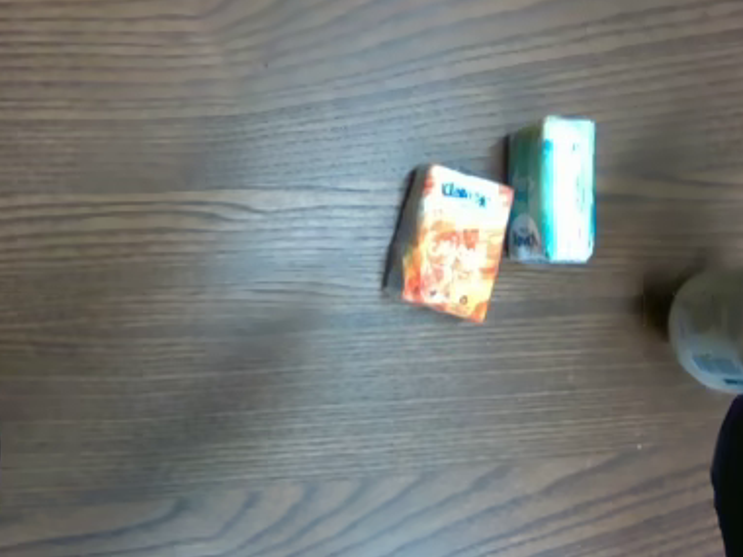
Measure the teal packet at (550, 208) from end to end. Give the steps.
Physical span ≈ 7.4 cm
Opposite edges: (550, 116), (550, 260)
Span in the image = 260 - 116 = 144 px
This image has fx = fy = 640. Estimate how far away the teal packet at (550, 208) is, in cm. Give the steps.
Depth = focal length × physical span / span in the image = 640 × 7.4 / 144 = 32.9 cm
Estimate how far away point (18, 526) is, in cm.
32.1
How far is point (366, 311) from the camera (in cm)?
35.4
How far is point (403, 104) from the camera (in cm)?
36.5
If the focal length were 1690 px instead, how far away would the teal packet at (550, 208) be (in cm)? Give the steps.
Depth = focal length × physical span / span in the image = 1690 × 7.4 / 144 = 86.8 cm
